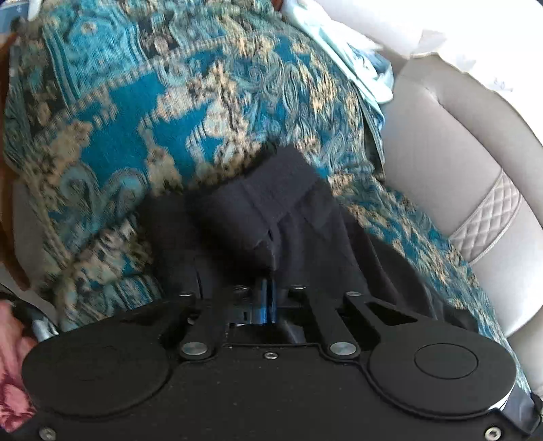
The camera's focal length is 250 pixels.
> Who is nearer to the camera, the surface at (257, 37) or the patterned blanket at (170, 102)?
the patterned blanket at (170, 102)
> Who is nearer to the camera, the surface at (379, 312) or the surface at (97, 339)?
the surface at (97, 339)
> Who is nearer to the camera, the surface at (381, 155) or the surface at (256, 257)?
the surface at (256, 257)
> Who is nearer to the camera, the surface at (216, 412) or the surface at (197, 126)?
the surface at (216, 412)
